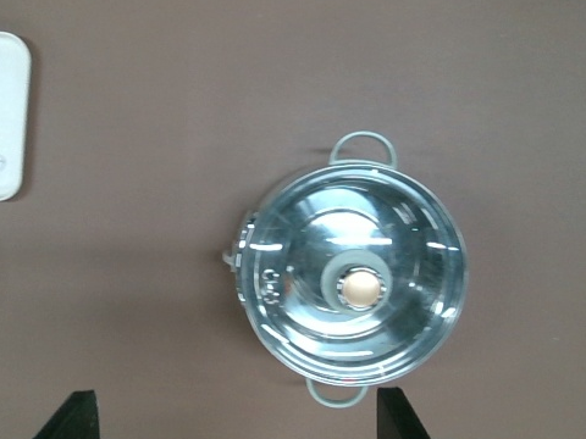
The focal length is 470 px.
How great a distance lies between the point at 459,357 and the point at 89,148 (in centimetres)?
57.7

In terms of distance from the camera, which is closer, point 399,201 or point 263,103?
point 399,201

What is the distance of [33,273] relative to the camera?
62.6 cm

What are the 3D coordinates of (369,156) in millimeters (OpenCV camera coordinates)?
(100, -83, 630)

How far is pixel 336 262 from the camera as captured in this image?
18.76 inches

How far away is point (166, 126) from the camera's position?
61.8cm

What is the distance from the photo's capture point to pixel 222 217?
0.63 meters

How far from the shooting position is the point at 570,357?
26.07 inches

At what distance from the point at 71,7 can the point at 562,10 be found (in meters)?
0.64

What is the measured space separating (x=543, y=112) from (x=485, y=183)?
119 millimetres

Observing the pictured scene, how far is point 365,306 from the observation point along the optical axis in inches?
17.86

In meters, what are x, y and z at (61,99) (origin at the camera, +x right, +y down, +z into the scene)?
(-0.307, -0.159, 0.610)

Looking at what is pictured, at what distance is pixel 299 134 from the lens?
625mm

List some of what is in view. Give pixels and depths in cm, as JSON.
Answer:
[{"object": "brown table", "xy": [242, 51], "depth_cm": 61.4}, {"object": "pot", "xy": [358, 289], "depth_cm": 45.5}]

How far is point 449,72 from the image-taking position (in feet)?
2.06

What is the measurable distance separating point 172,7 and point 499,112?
0.45 m

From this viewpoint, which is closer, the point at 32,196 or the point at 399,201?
the point at 399,201

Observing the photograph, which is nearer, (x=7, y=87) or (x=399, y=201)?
(x=399, y=201)
